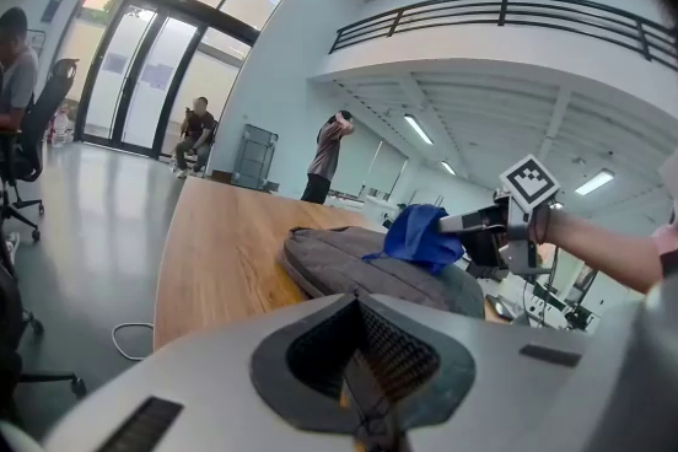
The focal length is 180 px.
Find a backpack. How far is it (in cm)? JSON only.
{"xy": [345, 261], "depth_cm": 28.8}
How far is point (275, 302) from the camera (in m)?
0.28
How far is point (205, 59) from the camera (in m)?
2.27
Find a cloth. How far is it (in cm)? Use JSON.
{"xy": [415, 233], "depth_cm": 27.9}
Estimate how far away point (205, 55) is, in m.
2.24
